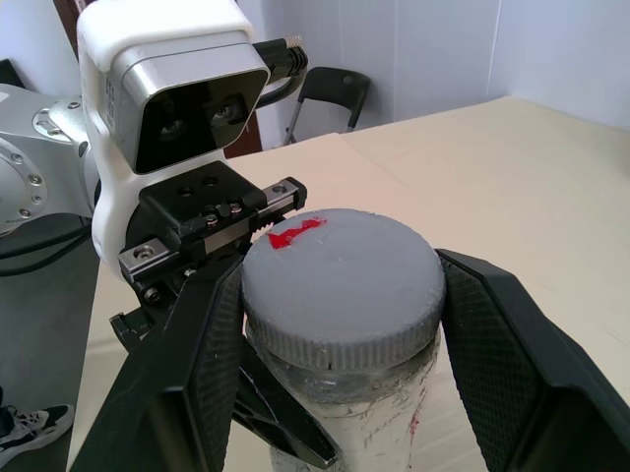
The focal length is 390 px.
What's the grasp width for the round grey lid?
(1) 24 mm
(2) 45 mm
(2)
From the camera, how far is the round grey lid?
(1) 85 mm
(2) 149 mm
(1)
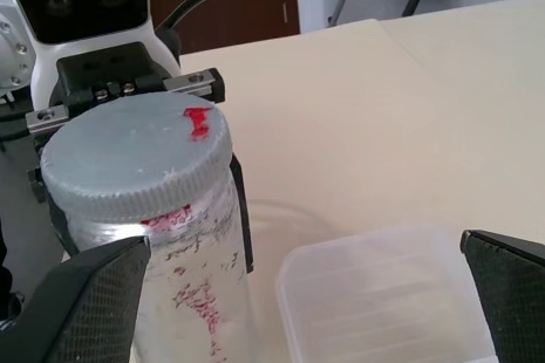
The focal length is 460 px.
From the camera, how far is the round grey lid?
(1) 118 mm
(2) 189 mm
(1)
